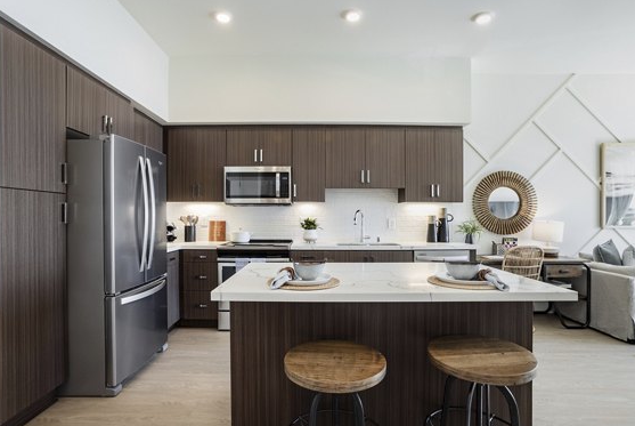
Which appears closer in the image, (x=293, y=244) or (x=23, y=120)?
(x=23, y=120)

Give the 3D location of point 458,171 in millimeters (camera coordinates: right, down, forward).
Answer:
(1657, -484, 4267)

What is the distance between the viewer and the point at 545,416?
2.28 meters

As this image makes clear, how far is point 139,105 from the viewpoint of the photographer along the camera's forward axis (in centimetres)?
346

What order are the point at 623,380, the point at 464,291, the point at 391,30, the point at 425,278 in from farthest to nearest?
the point at 391,30 → the point at 623,380 → the point at 425,278 → the point at 464,291

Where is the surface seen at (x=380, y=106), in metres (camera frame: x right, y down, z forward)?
(0.71, -1.20, 4.07)

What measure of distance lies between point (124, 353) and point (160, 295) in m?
0.60

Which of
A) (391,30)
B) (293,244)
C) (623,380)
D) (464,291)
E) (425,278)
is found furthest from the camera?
(293,244)

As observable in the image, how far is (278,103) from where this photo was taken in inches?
159

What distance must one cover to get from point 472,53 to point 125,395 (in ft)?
14.9

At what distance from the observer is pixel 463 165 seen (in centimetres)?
444

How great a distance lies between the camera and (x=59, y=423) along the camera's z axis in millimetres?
2184

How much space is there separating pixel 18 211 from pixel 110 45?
5.32 ft

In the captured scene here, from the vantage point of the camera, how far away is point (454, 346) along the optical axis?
1.58 m

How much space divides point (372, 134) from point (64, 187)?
305cm

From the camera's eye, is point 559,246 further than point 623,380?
Yes

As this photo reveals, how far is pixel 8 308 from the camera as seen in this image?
6.35 feet

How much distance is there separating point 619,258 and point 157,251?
15.5 feet

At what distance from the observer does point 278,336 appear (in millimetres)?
1760

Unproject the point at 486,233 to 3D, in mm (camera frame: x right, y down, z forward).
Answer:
(2133, 257, 4618)

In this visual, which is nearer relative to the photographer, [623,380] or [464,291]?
[464,291]

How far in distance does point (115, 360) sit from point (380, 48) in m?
3.73

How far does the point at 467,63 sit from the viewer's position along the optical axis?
162 inches
